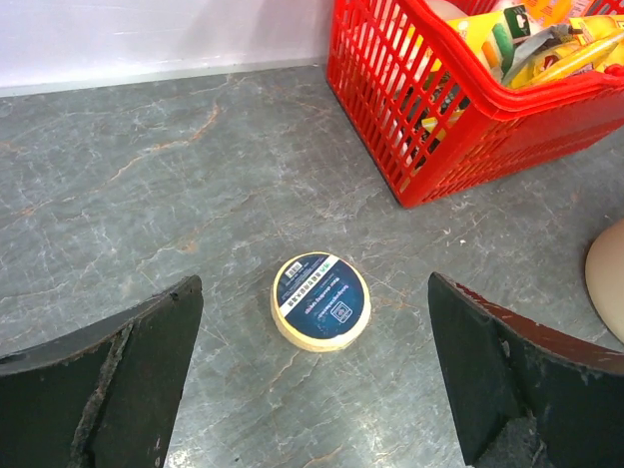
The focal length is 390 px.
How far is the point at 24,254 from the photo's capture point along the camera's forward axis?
418 millimetres

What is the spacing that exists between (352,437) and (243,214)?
280mm

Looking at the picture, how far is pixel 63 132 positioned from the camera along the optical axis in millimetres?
493

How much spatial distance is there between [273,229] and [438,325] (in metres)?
0.361

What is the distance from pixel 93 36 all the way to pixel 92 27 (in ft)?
0.042

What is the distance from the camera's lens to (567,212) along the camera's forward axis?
58.5cm

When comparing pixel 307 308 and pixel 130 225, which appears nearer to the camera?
pixel 307 308

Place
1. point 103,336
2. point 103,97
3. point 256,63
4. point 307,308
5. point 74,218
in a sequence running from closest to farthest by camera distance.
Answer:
point 103,336
point 307,308
point 74,218
point 103,97
point 256,63

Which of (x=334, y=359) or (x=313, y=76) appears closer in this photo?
(x=334, y=359)

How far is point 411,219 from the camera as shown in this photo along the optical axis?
20.76 inches

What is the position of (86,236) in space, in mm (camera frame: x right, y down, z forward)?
(-252, 3, 438)

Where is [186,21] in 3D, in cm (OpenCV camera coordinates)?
(-16.9, -28.6, 52.6)

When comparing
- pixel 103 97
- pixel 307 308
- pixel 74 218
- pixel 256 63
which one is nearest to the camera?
pixel 307 308

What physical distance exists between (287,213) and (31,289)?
28.7cm

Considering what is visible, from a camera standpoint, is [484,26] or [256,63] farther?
[256,63]

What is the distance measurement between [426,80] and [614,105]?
0.793 ft

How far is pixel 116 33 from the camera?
1.665ft

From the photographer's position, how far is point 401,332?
453mm

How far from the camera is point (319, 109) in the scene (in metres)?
0.587

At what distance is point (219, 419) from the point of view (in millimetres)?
381

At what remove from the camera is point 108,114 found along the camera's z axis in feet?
1.694

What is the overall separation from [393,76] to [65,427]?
1.455 ft

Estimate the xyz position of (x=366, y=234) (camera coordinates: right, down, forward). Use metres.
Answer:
(0.071, 0.001, 0.504)
